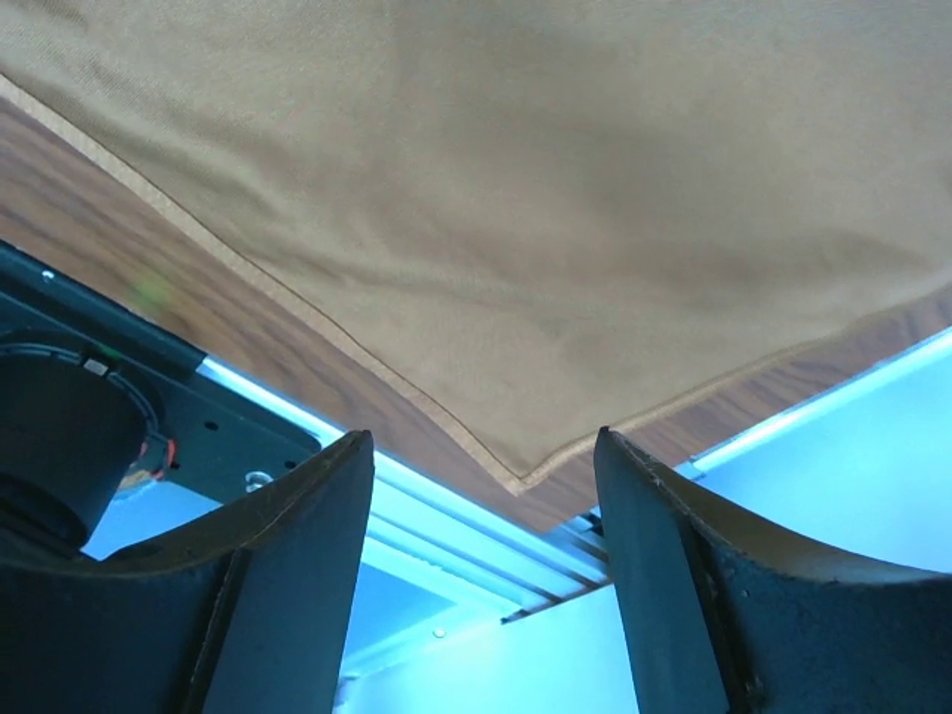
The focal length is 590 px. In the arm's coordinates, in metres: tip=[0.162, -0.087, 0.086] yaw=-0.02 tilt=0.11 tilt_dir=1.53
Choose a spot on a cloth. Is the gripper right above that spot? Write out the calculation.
Cloth: pixel (563, 214)
Spot straight below the gripper: (484, 257)
Offset right in the image ≈ 0.027 m
Offset up in the image ≈ 0.018 m
Image right, in the arm's axes = (cos(yaw), sin(yaw)) = (cos(-0.02), sin(-0.02)) = (1.000, -0.020)
Image up, in the arm's axes = (-sin(yaw), cos(yaw)) = (0.020, 1.000)
Move = offset right · image right + offset up · image up = 0.027 · (1.000, -0.020) + 0.018 · (0.020, 1.000) = (0.027, 0.017) m
Goal = tip + move = (0.162, -0.087) + (0.027, 0.017) = (0.189, -0.070) m
Length of the move = √(0.027² + 0.017²) = 0.032 m
Lined up (within 0.02 m)? 0.032 ≥ 0.02, so no
